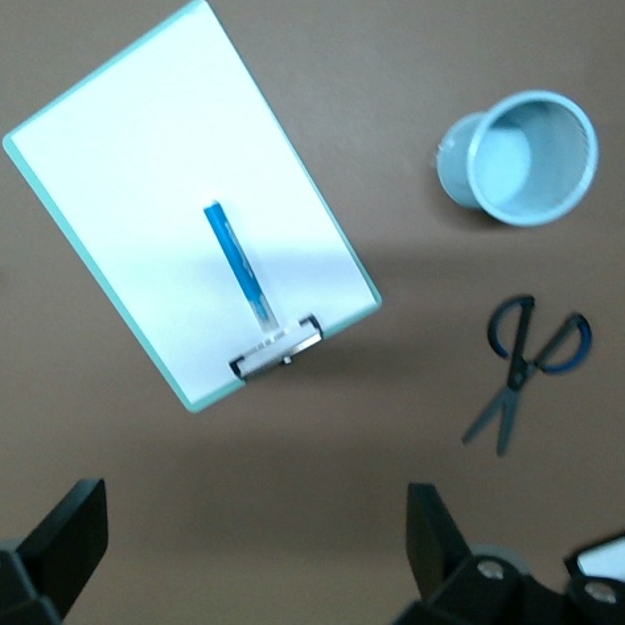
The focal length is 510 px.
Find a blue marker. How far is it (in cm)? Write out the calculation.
Location: (214, 212)
Opposite edges: (211, 207), (271, 330)
Size in the image = √((271 − 211)² + (330 − 207)²) = 137 px
True size ≈ 12.7 cm
Depth = focal length × true size ÷ size in the image = 510 × 12.7 ÷ 137 = 47.3 cm
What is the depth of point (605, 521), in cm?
52.7
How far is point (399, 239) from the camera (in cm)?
46.7
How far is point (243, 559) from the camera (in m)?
0.553
